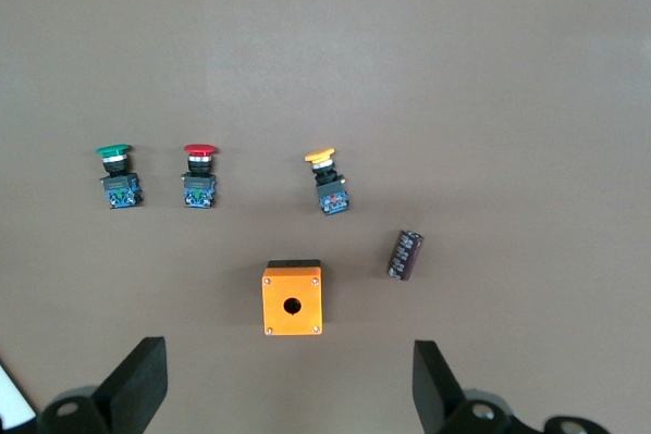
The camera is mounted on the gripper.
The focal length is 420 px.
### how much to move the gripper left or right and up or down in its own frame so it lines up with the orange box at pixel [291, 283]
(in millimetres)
It's 23 mm left and 85 mm down.

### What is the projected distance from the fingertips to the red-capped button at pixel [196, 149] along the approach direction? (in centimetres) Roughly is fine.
Around 37 cm forward.

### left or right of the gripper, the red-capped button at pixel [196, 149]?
Left, no doubt.

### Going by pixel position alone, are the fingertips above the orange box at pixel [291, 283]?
No.

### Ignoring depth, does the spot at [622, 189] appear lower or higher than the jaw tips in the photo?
The spot at [622, 189] is higher in the photo.

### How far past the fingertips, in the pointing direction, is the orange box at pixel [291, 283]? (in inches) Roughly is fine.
13 in in the pointing direction.

